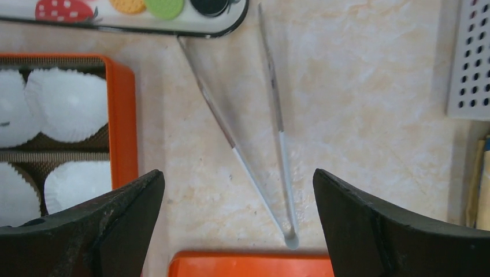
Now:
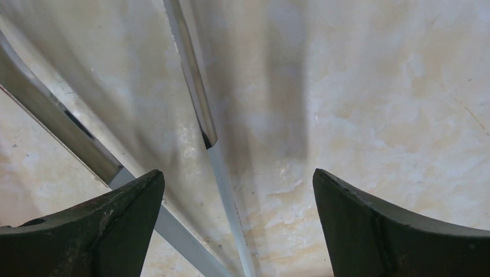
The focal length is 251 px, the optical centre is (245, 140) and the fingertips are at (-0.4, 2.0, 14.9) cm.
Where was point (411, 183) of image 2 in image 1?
[365, 186]
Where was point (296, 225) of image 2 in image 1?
[301, 204]
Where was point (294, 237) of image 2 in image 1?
[298, 213]
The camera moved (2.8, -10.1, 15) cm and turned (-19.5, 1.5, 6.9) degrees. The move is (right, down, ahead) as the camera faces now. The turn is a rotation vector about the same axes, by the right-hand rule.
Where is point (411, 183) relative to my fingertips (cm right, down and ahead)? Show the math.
In image 1: (365, 186)
Lens distortion: small
With the camera's turn undone = (365, 186) rotated by (19.5, -1.5, -6.9) degrees = (357, 86)
Parallax in y = 86 − 183 = -97 px
Pixels from centre = 86 − 140 = -54 px
Depth = (focal length × move down − pixels from centre × move ahead) / parallax = (251 × (-10.1) − (-54) × 15) / (-97) = (-2535.1 − (-810)) / (-97) = -1725.1 / (-97) = 17.8 cm
Right of the camera ≈ 12.0 cm
Down from the camera ≈ 3.1 cm
Offset = (right, down, depth) − fingertips = (12.0, 3.1, 17.8) − (-0.4, 2.0, 14.9) = (12.4, 1.1, 2.9) cm
Is that point where the fingertips would close? no
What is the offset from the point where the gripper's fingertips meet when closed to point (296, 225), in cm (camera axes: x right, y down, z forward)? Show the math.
In image 1: (301, 204)
Lens distortion: small
With the camera's turn undone = (301, 204) rotated by (19.5, -1.5, -6.9) degrees = (295, 111)
Parallax in y = 111 − 225 = -114 px
Pixels from centre = 111 − 140 = -29 px
Depth = (focal length × move down − pixels from centre × move ahead) / parallax = (251 × (-10.1) − (-29) × 15) / (-114) = (-2535.1 − (-435)) / (-114) = -2100.1 / (-114) = 18.4 cm
Right of the camera = (x − centre x) × depth / focal length = (296 − 245) × 18.4 / 251 = 3.7 cm
Down from the camera = (y − centre y) × depth / focal length = (225 − 140) × 18.4 / 251 = 6.2 cm
Offset = (right, down, depth) − fingertips = (3.7, 6.2, 18.4) − (-0.4, 2.0, 14.9) = (4.1, 4.2, 3.5) cm
Is that point where the fingertips would close? no
